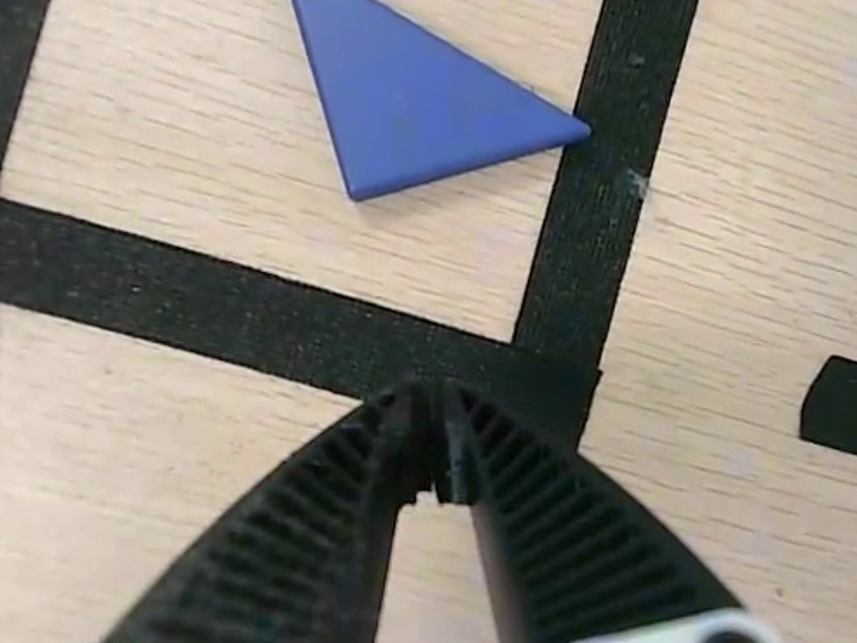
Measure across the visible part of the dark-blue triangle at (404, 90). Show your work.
Physical size ~ 3.3 cm
Endpoints: (345, 191), (437, 35)
Size in pixels = sqrt((437 - 345)**2 + (191 - 35)**2) = 181 px
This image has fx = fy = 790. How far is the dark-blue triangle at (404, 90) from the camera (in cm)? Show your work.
Depth = focal length * physical size / size in pixels = 790 * 3.3 / 181 = 14.4 cm
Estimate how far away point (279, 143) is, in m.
0.152
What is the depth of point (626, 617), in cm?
8.3
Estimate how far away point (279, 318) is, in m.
0.153
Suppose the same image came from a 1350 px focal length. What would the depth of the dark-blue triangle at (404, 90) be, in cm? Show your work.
Depth = focal length * physical size / size in pixels = 1350 * 3.3 / 181 = 24.6 cm
